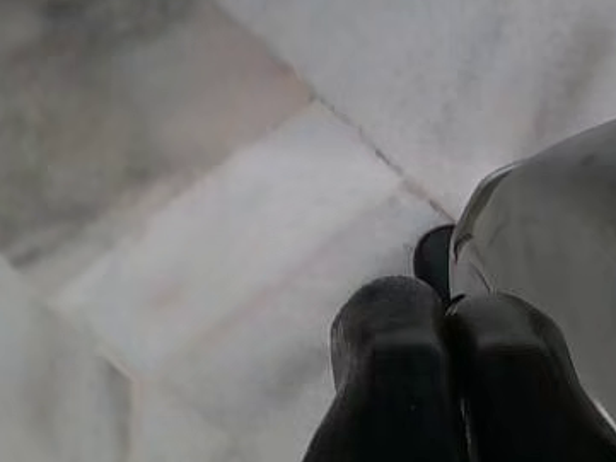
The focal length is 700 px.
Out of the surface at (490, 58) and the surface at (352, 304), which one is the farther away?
surface at (490, 58)

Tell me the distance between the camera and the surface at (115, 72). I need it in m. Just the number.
0.660

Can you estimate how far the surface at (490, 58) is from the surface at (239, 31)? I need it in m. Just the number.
0.230

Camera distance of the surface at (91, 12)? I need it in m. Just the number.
0.666

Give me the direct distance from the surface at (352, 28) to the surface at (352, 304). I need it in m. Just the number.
0.575

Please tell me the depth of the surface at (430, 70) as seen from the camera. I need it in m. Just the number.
0.622

